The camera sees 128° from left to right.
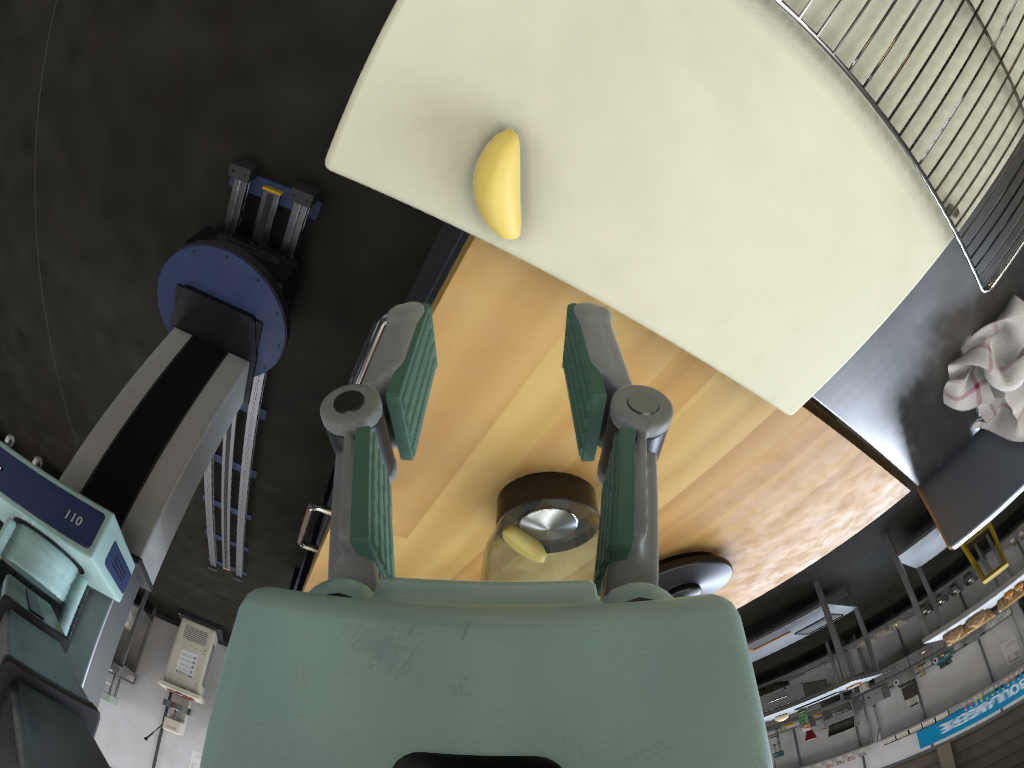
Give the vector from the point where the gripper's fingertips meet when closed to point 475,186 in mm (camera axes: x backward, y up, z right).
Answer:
(-77, 91, -14)

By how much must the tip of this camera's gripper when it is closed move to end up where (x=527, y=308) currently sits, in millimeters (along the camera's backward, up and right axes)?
(-176, 45, 15)

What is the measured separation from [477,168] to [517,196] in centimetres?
2.5

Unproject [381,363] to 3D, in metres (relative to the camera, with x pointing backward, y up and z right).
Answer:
(-0.114, 0.005, -0.034)

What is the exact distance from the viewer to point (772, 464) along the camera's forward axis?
16.79 inches

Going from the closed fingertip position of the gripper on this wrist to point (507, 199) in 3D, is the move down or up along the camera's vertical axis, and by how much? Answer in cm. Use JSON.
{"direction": "up", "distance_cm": 8.4}

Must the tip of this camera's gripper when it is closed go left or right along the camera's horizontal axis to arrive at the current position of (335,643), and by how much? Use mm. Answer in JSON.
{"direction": "left", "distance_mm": 18}

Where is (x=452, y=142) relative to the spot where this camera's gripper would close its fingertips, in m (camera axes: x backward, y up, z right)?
(-0.073, 0.115, -0.026)

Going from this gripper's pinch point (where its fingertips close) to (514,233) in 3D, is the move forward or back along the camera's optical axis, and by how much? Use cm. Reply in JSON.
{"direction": "forward", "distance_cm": 9.4}

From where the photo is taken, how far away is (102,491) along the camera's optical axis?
67.6cm

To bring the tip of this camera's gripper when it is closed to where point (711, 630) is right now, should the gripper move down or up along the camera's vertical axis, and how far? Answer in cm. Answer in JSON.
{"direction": "down", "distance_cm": 3.9}

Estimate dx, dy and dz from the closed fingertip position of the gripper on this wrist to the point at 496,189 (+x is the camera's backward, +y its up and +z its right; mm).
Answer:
(-71, 87, -3)

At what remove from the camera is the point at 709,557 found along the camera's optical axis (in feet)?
1.701

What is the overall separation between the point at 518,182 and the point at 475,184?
2.2 centimetres

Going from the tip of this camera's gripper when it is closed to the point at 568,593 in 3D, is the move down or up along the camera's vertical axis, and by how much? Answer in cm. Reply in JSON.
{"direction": "down", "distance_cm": 3.6}

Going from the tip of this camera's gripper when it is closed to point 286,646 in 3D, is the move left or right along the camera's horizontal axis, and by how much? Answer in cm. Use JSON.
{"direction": "left", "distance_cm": 2.5}

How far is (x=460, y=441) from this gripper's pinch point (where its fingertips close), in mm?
271

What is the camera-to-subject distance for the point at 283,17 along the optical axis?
774mm

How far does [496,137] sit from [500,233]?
0.166ft

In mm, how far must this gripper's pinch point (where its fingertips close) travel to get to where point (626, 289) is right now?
155
